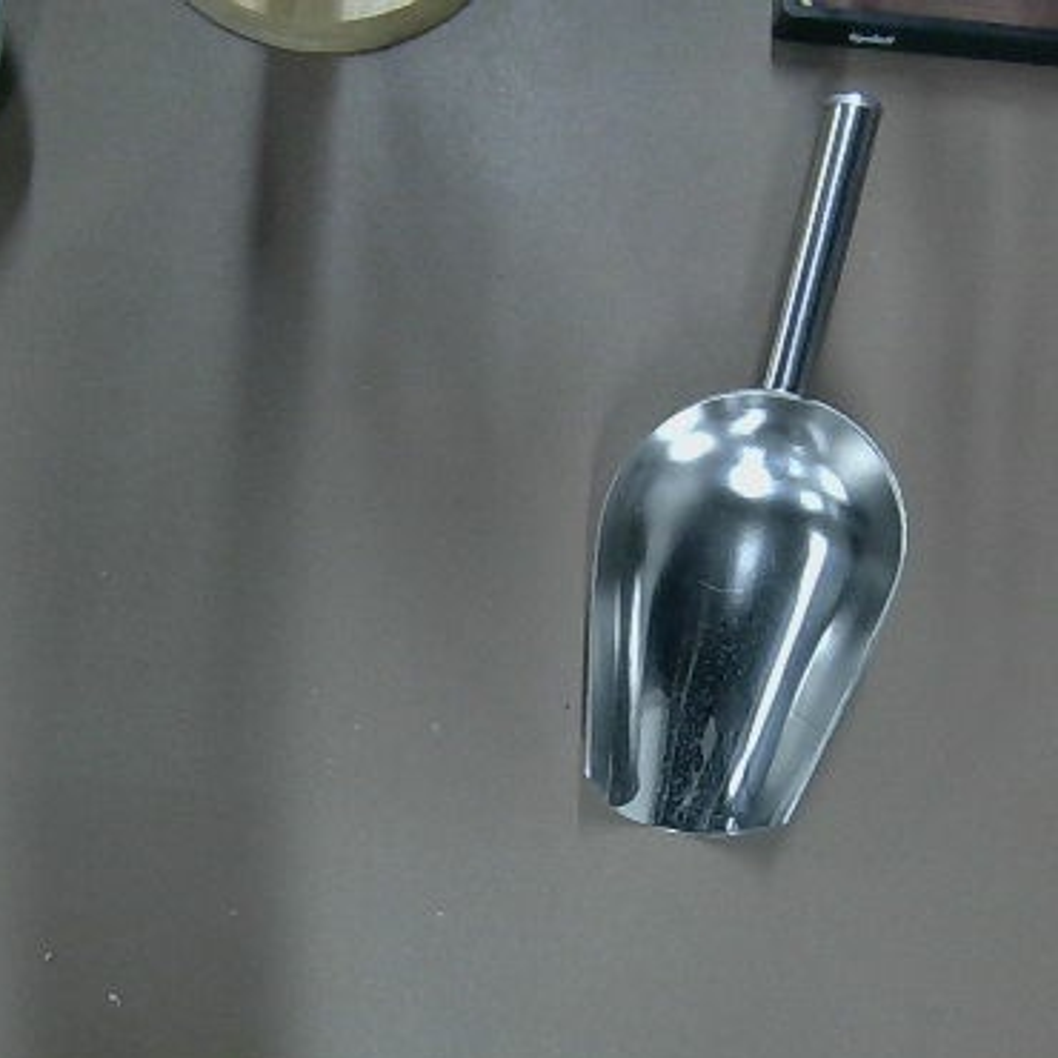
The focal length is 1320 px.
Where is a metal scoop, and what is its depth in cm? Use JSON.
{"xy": [750, 541], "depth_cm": 43.4}
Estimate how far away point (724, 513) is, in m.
0.432
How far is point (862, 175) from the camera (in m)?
0.419
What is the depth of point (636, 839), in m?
0.458
